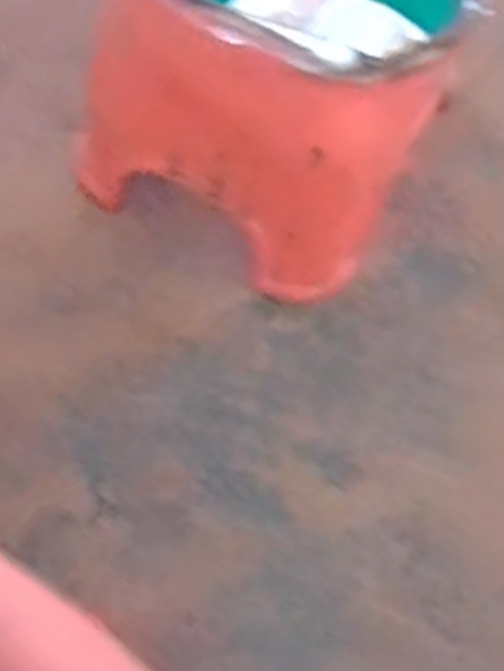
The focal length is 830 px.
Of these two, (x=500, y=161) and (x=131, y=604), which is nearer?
(x=131, y=604)

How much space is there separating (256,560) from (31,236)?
0.332m

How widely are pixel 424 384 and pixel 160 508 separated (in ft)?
0.797

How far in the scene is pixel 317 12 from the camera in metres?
0.516

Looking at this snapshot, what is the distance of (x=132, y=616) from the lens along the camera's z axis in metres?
0.586

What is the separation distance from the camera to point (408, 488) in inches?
26.29

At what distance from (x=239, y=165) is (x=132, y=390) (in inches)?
7.69

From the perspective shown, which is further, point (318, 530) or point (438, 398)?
point (438, 398)

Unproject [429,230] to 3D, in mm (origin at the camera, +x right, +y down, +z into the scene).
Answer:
(154, -91, 764)

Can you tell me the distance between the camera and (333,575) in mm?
625

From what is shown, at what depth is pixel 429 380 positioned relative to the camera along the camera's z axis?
71.0 centimetres

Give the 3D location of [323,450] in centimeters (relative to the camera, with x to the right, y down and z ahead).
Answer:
(5.5, 9.1, 65.7)

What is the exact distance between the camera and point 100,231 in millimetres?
714

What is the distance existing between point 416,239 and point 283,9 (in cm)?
29.4

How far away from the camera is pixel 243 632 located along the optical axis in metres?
0.594

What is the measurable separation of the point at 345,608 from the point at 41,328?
1.068 feet

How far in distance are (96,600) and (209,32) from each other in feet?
1.299

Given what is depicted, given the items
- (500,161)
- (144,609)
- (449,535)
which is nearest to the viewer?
(144,609)

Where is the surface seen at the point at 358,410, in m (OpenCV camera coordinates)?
(0.084, 0.062, 0.679)

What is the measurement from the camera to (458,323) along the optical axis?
73.8cm

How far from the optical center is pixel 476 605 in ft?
2.070

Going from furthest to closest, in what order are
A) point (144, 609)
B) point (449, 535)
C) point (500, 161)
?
point (500, 161), point (449, 535), point (144, 609)

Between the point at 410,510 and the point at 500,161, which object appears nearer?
the point at 410,510
